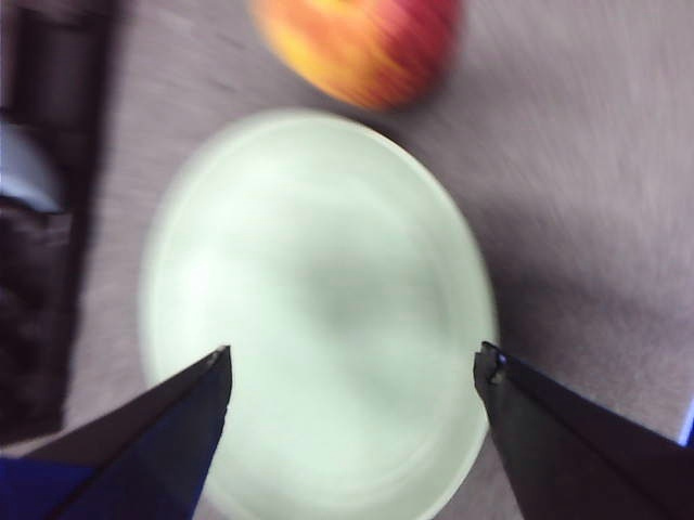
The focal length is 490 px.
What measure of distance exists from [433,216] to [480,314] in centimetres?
4.3

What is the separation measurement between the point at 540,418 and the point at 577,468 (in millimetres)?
13

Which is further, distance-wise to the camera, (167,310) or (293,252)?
(167,310)

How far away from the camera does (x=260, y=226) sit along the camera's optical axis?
0.854 ft

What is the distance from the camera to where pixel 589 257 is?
0.18 meters

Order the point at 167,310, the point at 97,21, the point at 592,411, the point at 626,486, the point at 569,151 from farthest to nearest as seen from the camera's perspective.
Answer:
the point at 97,21 > the point at 167,310 > the point at 569,151 > the point at 592,411 > the point at 626,486

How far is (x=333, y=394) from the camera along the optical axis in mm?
240

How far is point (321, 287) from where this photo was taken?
243mm

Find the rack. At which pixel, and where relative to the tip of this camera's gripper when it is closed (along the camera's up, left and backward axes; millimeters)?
[54, 75], offset (154, 206, -206)

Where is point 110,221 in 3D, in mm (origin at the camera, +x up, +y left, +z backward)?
(27, 168, -340)

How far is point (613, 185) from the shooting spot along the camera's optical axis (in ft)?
0.58

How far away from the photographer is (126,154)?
1.074 feet

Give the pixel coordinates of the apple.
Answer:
(359, 42)

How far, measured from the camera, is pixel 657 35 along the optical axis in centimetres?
16.7

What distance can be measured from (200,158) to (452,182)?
0.16m

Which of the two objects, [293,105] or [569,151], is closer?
[569,151]

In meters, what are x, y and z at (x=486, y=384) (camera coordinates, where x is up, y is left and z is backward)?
(-0.031, -0.033, -0.124)

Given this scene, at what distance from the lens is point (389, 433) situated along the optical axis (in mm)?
224

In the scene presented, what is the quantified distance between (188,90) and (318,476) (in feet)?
0.75

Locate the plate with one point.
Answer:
[315, 314]
